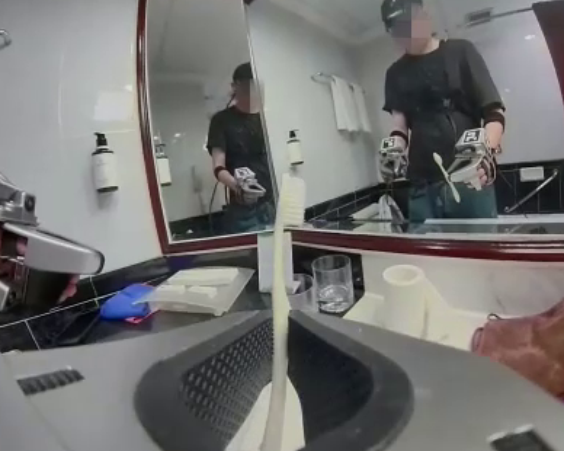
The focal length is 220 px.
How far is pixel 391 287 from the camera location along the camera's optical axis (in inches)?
11.51

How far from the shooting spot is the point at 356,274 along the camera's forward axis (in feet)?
1.49

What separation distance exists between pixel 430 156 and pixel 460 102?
0.819 ft

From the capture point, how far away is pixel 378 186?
1743 millimetres

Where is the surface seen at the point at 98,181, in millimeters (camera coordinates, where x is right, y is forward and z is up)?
(-487, 468, 104)

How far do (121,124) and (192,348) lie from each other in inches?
28.83

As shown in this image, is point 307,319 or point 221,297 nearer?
point 307,319

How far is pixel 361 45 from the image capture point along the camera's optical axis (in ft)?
4.72

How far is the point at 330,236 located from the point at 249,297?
247mm

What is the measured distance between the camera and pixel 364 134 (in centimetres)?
156.4

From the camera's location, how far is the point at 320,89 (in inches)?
46.60

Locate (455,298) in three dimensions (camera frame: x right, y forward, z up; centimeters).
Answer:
(29.3, 31.1, -13.3)

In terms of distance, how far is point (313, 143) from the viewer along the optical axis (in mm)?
1141

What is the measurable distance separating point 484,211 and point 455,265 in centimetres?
66.9

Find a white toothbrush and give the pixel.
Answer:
[276, 314]

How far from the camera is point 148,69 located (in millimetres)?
542

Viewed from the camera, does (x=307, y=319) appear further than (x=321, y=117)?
No

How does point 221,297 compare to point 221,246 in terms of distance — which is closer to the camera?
point 221,297
